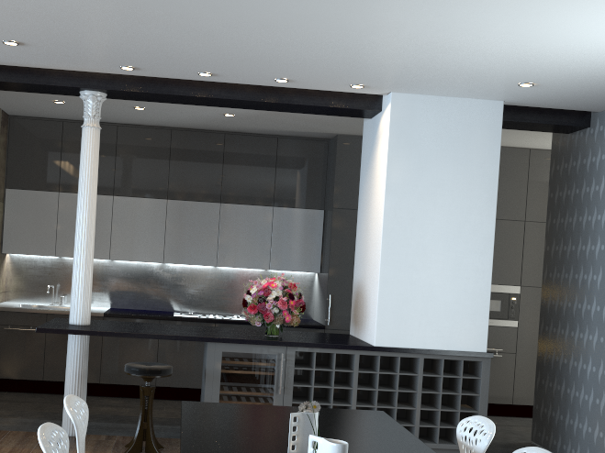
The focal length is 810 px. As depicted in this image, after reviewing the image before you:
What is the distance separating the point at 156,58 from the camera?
5.93 metres

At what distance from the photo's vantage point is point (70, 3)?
4705 mm

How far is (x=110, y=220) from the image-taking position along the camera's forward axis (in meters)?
8.96

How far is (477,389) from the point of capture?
22.4ft

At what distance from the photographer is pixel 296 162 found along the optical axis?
928 centimetres

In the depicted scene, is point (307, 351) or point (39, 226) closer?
point (307, 351)

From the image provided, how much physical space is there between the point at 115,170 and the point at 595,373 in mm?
5312

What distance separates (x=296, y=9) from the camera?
15.3 ft

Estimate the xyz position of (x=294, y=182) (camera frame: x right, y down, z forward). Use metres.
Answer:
(-0.10, -0.50, 9.27)

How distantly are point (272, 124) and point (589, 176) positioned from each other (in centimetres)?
315

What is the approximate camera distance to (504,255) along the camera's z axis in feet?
30.1

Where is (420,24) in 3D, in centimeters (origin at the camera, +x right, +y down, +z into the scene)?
(68, -116, 483)

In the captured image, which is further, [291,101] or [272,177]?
[272,177]

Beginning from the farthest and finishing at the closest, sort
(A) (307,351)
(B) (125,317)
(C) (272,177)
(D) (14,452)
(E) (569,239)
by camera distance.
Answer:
1. (C) (272,177)
2. (B) (125,317)
3. (E) (569,239)
4. (A) (307,351)
5. (D) (14,452)

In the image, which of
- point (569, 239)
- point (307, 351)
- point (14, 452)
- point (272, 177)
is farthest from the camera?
point (272, 177)

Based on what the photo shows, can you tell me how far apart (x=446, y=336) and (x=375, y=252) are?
2.94 ft

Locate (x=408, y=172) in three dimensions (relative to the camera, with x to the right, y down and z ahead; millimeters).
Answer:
(857, -431, 6709)

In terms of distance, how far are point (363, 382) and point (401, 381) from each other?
1.10 feet

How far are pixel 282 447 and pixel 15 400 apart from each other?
519cm

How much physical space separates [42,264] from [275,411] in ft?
17.9

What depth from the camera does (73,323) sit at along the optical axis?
6.67 m

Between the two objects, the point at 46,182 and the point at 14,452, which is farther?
the point at 46,182

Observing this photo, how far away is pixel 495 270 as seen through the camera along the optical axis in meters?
9.15
